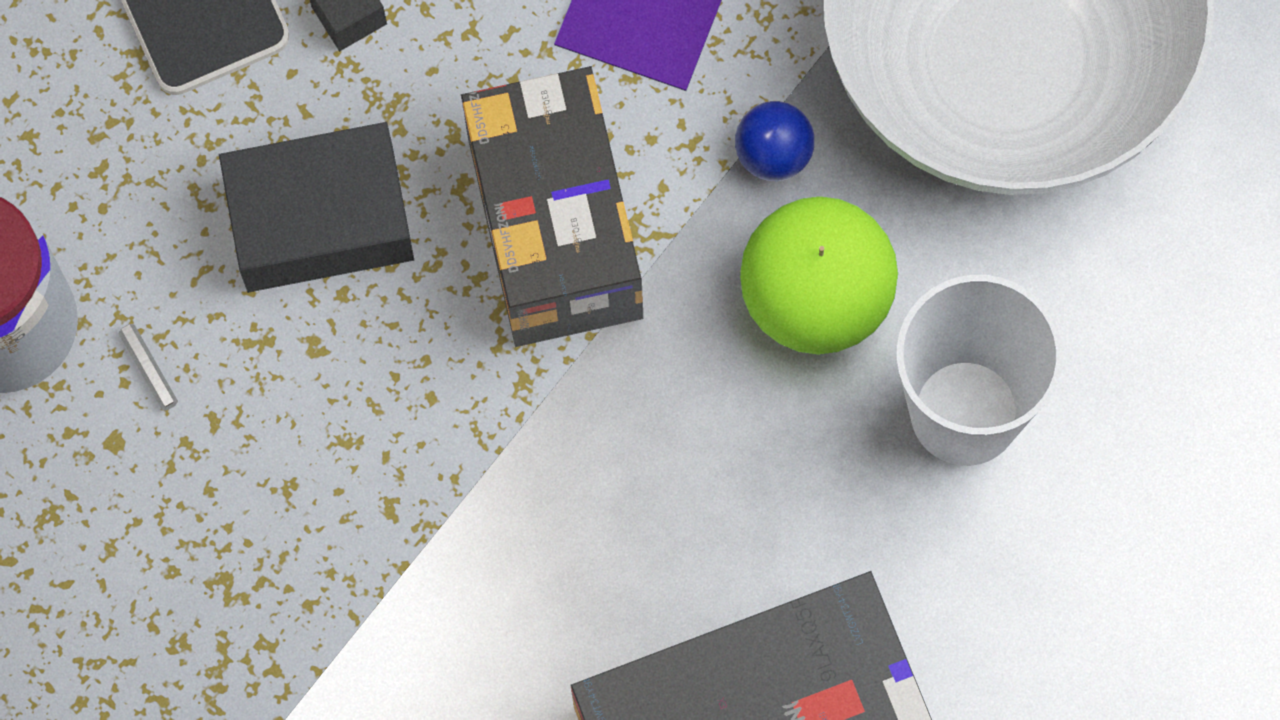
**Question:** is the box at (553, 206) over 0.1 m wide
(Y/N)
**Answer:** N.

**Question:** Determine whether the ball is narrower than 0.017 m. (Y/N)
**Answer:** N.

